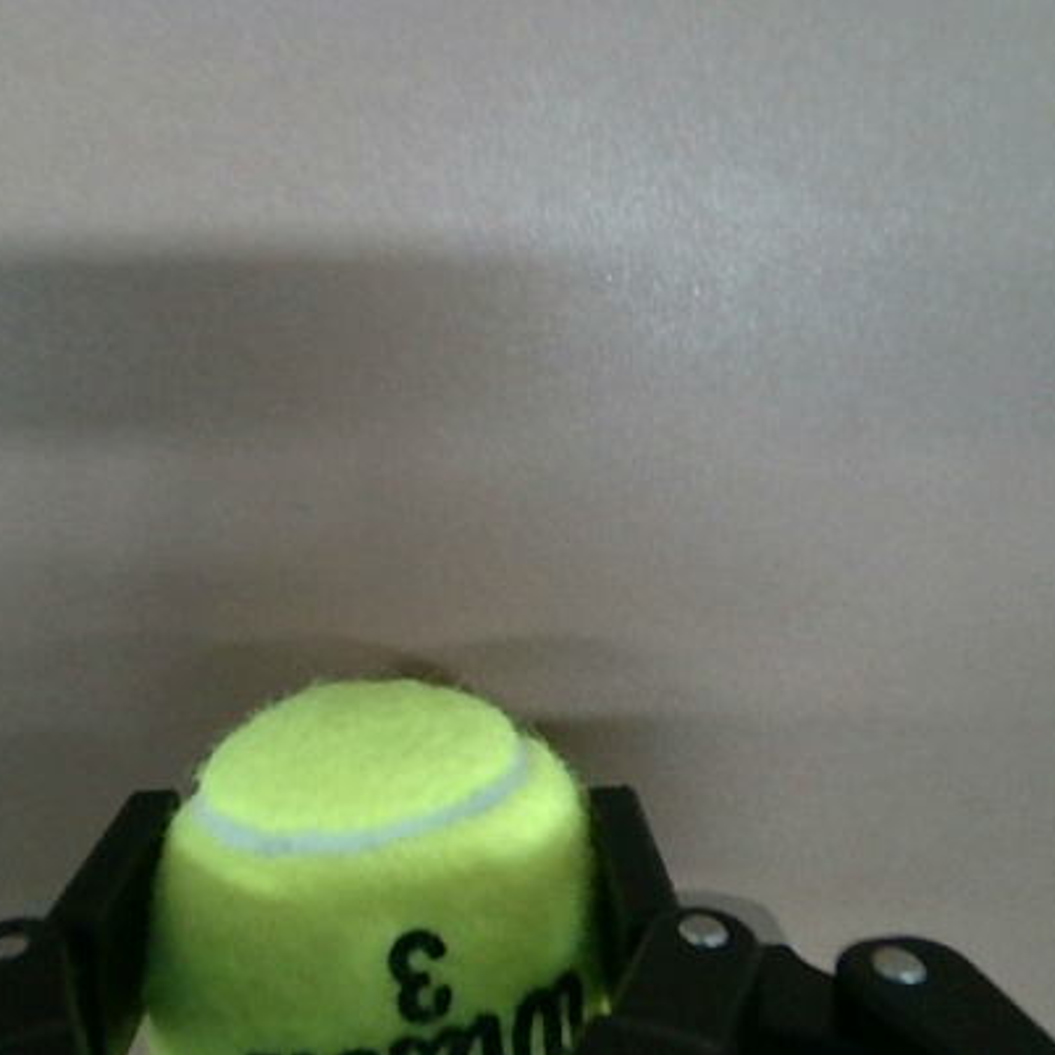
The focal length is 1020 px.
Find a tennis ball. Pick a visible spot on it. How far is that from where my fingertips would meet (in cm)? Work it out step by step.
Where the fingertips would meet: pixel (382, 833), depth ≈ 16.4 cm
Tennis ball: pixel (376, 872), depth ≈ 12.0 cm
Forward = object depth − fingertip depth = 12.0 − 16.4 = -4.4 cm
Right of the fingertips ≈ 0.2 cm
Down from the fingertips ≈ -1.1 cm
Straight-line distance = √(forward² + right² + down²) = √((-4.4)² + 0.2² + (-1.1)²) = 4.5 cm
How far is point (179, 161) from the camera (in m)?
0.155
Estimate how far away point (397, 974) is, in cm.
11.6
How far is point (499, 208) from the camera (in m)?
0.157
